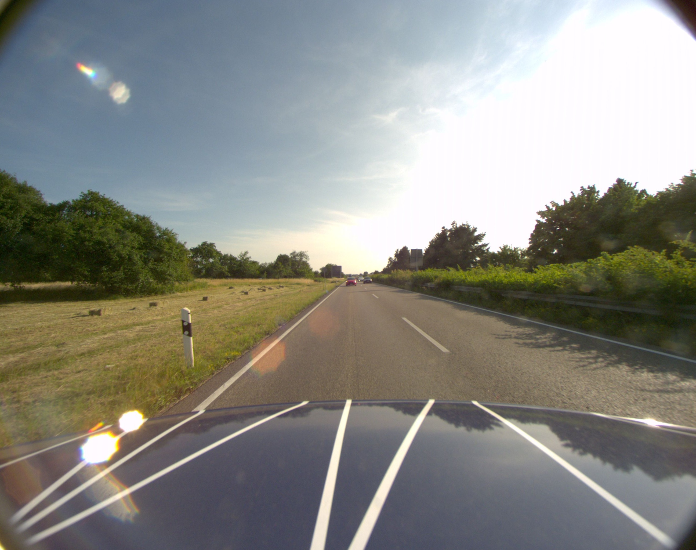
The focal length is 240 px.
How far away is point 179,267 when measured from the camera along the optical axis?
27.1 meters

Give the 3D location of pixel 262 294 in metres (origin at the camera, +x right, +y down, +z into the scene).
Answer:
(-9.88, 1.90, 27.90)

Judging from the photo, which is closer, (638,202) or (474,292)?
(474,292)

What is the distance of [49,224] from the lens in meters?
20.5

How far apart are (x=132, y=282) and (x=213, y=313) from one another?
15.5 meters

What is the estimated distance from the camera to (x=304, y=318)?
982 centimetres

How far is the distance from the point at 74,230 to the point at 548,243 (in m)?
50.9

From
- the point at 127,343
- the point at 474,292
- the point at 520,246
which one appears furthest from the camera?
the point at 520,246

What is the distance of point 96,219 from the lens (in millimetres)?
23237

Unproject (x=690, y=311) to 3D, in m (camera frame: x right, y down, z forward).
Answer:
(6.68, 0.67, 4.78)

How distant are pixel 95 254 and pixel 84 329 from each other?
20.6 meters

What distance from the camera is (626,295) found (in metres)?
5.94

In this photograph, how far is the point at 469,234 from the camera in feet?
199

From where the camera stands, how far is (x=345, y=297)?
19.2m

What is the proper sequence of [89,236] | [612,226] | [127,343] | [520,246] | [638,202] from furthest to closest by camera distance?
[520,246]
[612,226]
[638,202]
[89,236]
[127,343]

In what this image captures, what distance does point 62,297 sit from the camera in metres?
20.7

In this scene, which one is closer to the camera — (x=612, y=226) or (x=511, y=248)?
(x=612, y=226)

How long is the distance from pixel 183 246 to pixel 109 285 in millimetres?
7847

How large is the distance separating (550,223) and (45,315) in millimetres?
45608

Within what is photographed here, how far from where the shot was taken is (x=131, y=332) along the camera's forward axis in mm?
9199

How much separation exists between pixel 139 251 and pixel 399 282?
28.8 metres

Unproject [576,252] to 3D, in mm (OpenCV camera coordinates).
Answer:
(25627, -2850, 27564)

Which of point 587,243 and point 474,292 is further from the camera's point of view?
point 587,243
